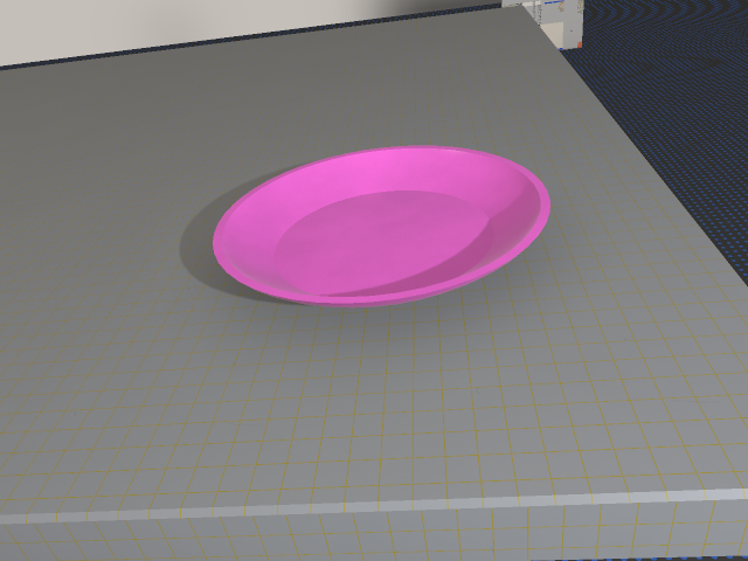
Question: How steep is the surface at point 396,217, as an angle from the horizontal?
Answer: 0°

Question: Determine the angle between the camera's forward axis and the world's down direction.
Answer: 58°

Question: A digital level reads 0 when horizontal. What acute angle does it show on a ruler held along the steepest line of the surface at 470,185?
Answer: 34°

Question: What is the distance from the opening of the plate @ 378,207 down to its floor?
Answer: 0.017 m

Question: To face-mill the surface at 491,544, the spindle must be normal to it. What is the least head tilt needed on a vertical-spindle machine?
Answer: 90°

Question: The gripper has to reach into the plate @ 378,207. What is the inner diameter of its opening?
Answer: 0.152 m

